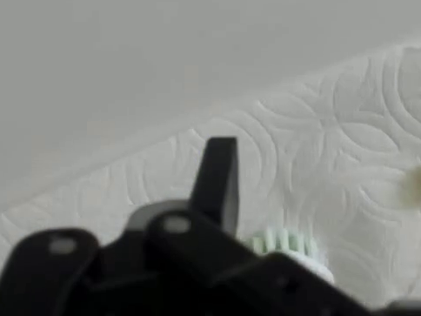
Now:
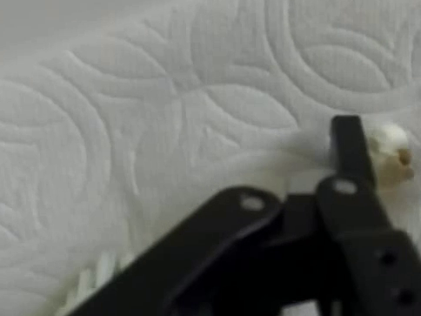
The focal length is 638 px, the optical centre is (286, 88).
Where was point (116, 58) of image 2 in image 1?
[286, 105]
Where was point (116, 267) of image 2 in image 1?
[277, 238]
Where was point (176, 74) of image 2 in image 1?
[322, 115]
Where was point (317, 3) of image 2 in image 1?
[417, 73]
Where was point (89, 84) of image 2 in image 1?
[268, 121]
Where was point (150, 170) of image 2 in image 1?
[301, 175]
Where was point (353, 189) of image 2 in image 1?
on the gripper
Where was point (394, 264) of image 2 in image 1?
on the gripper
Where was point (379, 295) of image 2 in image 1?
on the gripper
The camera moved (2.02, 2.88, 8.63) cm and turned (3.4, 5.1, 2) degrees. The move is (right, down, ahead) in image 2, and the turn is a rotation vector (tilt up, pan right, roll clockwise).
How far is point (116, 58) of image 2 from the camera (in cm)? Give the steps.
Match in image 1: (286, 105)
Lens distortion: small
With the camera's turn undone = (286, 105) rotated by (-3.4, -5.1, -2) degrees = (230, 144)
Disparity in x = 230 − 116 = 114 px
Pixels from centre = 230 − 286 = -56 px
Depth = (focal length × move right − pixels from centre × move ahead) ÷ disparity = (638 × 2.02 − (-56) × 8.63) ÷ 114 = (1288.76 − (-483.28)) ÷ 114 = 1772.04 ÷ 114 = 15.5 cm
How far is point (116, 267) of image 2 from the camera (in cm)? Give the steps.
Match in image 1: (277, 238)
Lens distortion: small
With the camera's turn undone = (277, 238) rotated by (-3.4, -5.1, -2) degrees = (225, 281)
Disparity in x = 225 − 116 = 109 px
Pixels from centre = 225 − 286 = -61 px
Depth = (focal length × move right − pixels from centre × move ahead) ÷ disparity = (638 × 2.02 − (-61) × 8.63) ÷ 109 = (1288.76 − (-526.43)) ÷ 109 = 1815.19 ÷ 109 = 16.7 cm
